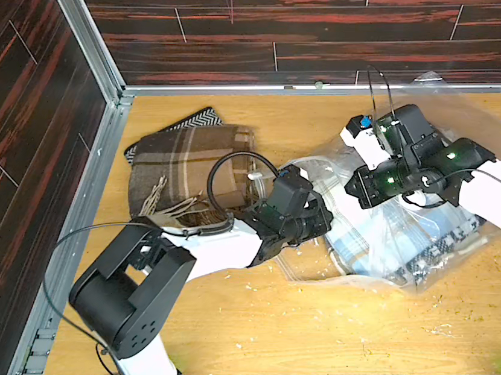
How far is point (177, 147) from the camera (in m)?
1.032
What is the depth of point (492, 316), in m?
0.852
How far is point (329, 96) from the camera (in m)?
1.230
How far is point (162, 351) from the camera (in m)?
0.593
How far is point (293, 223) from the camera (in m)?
0.773
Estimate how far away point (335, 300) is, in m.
0.872
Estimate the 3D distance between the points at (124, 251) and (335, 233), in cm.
48.3
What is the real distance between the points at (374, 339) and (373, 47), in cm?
68.9
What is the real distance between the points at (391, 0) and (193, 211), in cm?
65.8
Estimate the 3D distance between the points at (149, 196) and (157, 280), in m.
0.492
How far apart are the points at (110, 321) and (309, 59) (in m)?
0.848
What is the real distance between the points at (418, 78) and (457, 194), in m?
0.732
